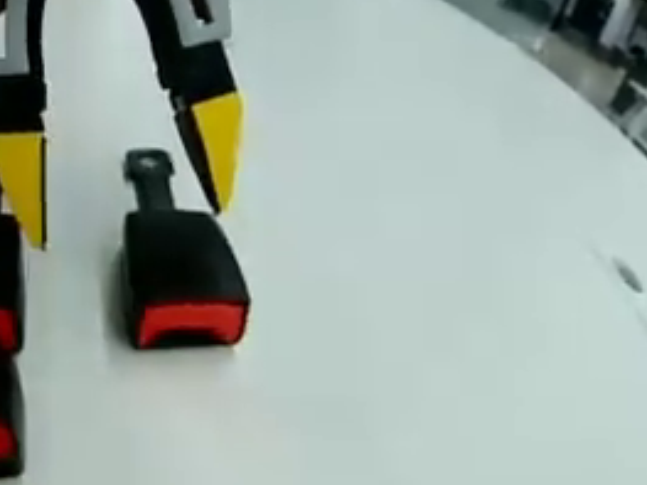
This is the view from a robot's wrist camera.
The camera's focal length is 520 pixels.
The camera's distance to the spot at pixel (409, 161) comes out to 0.44 meters.
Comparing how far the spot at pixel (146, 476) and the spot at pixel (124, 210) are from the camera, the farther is the spot at pixel (124, 210).
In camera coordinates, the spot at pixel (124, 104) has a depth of 0.37 meters.
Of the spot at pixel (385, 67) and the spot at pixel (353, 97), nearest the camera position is the spot at pixel (353, 97).
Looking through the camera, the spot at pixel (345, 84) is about 0.53 meters away.
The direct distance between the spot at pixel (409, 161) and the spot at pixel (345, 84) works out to 0.14 meters.
